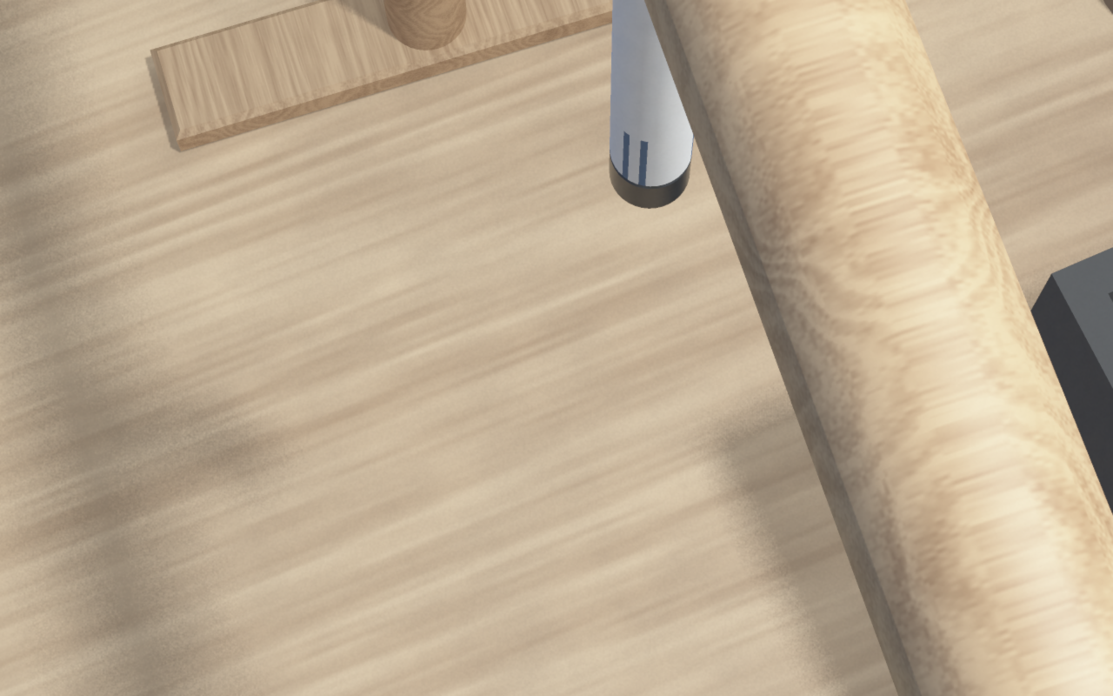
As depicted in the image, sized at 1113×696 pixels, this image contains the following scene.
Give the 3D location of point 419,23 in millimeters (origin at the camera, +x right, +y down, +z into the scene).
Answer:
(-39, -92, 668)

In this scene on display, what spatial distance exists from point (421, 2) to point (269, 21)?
57 mm

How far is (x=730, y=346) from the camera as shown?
2.195 feet

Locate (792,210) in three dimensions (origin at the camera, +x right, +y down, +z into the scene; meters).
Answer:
(0.021, -0.012, 0.210)

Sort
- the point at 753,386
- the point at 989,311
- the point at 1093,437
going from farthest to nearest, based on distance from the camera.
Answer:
the point at 753,386
the point at 1093,437
the point at 989,311

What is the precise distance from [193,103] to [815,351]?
1.623 ft

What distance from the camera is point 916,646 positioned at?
201 mm

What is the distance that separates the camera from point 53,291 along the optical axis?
67.7cm

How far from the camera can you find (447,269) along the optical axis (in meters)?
0.677

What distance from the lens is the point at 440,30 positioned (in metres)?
0.675

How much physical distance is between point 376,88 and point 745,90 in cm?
48.4

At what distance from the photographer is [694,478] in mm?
658

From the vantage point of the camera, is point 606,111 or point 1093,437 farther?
point 606,111

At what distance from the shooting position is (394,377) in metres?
0.668

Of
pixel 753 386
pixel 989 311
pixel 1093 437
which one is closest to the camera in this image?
pixel 989 311

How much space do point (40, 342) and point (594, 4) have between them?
187 mm

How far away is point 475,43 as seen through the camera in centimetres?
68.6

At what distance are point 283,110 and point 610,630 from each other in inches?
6.99

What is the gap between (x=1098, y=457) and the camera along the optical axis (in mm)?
459

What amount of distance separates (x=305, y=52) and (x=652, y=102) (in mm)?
394

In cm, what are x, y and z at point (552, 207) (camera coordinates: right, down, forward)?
(-0.1, -4.1, 68.3)
